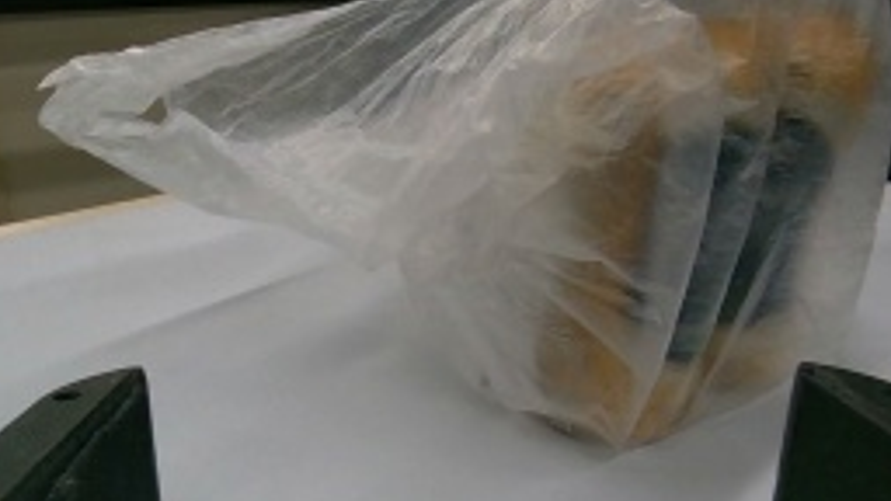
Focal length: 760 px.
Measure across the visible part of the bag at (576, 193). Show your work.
True size ≈ 26.1 cm
Endpoints: (168, 193), (882, 193)
Size in pixels = 882 - 168 = 714 px
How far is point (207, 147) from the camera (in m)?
0.254
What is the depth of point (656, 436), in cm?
26.8
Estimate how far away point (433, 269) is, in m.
0.247
